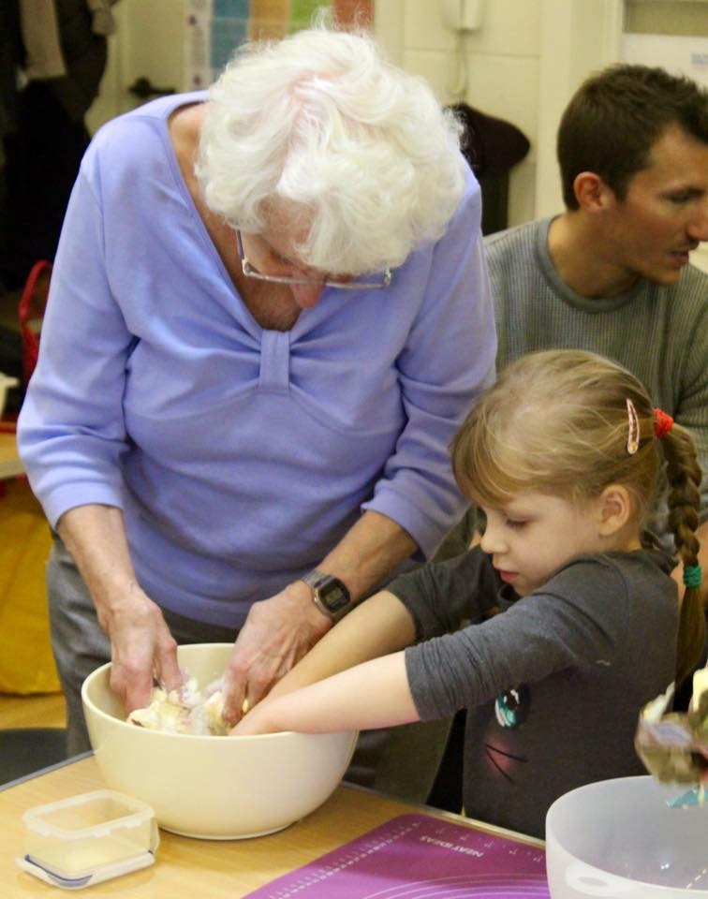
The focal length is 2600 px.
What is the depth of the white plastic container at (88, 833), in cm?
210.4
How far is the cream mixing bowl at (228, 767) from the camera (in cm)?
212.6
